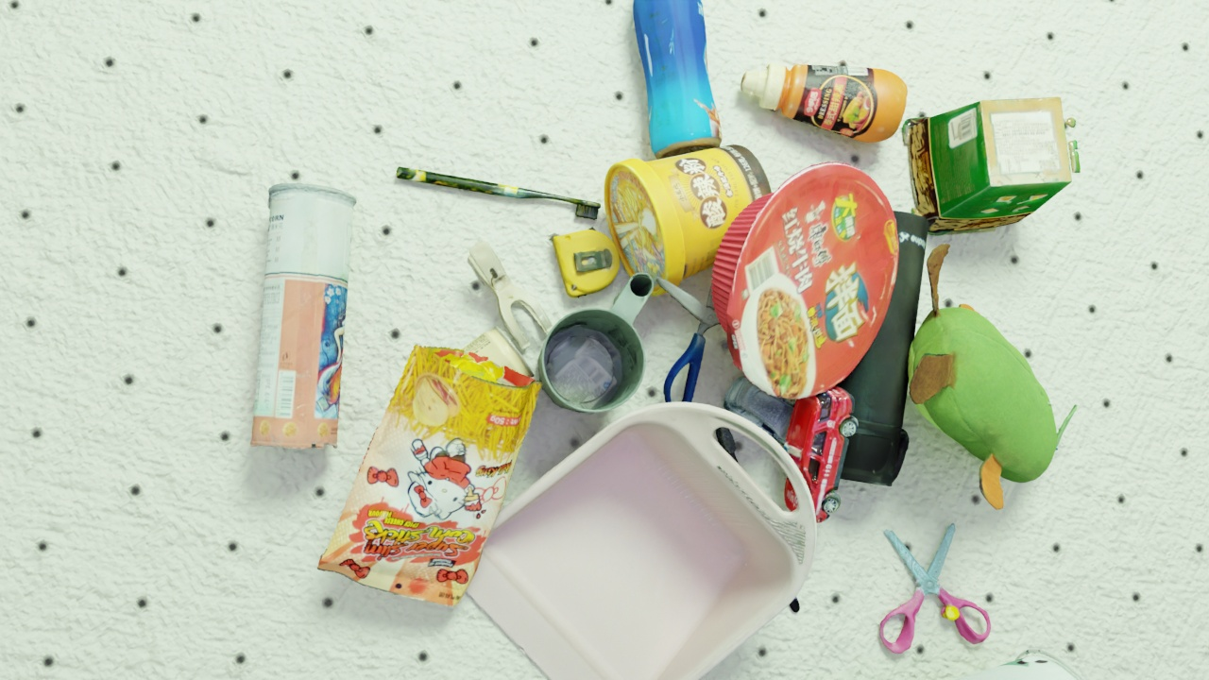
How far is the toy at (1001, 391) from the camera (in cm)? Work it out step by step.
Edges: (925, 266), (1061, 440)
Physical size ≈ 19.1 cm
Apparent size = √((1061 - 925)² + (440 - 266)²) = 221 px
Focal length ≈ 870 px
Depth = focal length · physical size / apparent size = 870 · 19.1 / 221 = 75.2 cm
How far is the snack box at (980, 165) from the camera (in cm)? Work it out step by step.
Edges: (908, 166), (1080, 166)
Physical size ≈ 15.8 cm
Apparent size = 1080 - 908 = 172 px
Depth = focal length · physical size / apparent size = 870 · 15.8 / 172 = 79.9 cm
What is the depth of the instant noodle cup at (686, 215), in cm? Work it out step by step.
Edges: (604, 191), (770, 191)
Physical size ≈ 14.5 cm
Apparent size = 770 - 604 = 166 px
Depth = focal length · physical size / apparent size = 870 · 14.5 / 166 = 76.0 cm
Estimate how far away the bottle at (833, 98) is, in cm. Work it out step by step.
Edges: (741, 91), (905, 107)
Physical size ≈ 15.4 cm
Apparent size = √((905 - 741)² + (107 - 91)²) = 165 px
Depth = focal length · physical size / apparent size = 870 · 15.4 / 165 = 81.2 cm
